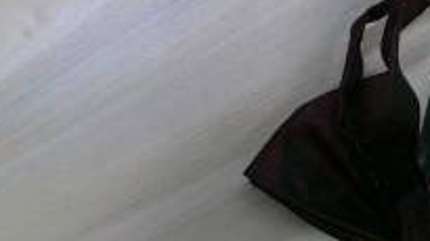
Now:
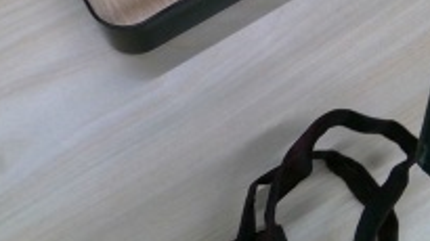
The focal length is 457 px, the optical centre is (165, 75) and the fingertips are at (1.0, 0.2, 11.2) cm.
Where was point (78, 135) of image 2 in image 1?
out of view
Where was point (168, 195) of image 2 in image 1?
[247, 43]
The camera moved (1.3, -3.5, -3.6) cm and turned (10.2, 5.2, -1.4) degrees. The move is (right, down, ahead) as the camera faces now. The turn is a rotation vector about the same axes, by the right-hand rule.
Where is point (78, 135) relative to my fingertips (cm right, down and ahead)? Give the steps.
Same point in image 1: out of view, so can't triangulate
Depth by eye: about 21.7 cm
Right of the camera = (x - centre x) * depth / focal length = (78 - 165) * 21.7 / 457 = -4.1 cm
Down from the camera = (y - centre y) * depth / focal length = (135 - 75) * 21.7 / 457 = 2.8 cm
Offset = (right, down, depth) - fingertips = (-4.1, 2.8, 21.7) - (1.0, 0.2, 11.2) = (-5.1, 2.6, 10.5) cm
If I closed now, would that point be between the fingertips? no
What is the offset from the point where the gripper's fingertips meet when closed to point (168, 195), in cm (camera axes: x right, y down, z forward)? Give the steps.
Same point in image 1: (247, 43)
Lens distortion: small
Corrected for the turn = (247, 43) rotated by (-10.2, -5.2, 1.4) degrees = (205, 126)
Shift in y = 126 - 195 = -69 px
Pixels from centre = 126 - 75 = 51 px
Depth = (focal length * move down - pixels from centre * move ahead) / shift = (457 * (-3.5) - 51 * (-3.6)) / (-69) = (-1599.5 - (-183.6)) / (-69) = -1415.9 / (-69) = 20.5 cm
Right of the camera = (x - centre x) * depth / focal length = (168 - 165) * 20.5 / 457 = 0.1 cm
Down from the camera = (y - centre y) * depth / focal length = (195 - 75) * 20.5 / 457 = 5.4 cm
Offset = (right, down, depth) - fingertips = (0.1, 5.4, 20.5) - (1.0, 0.2, 11.2) = (-0.9, 5.2, 9.3) cm
If I closed now, would that point be between the fingertips? no
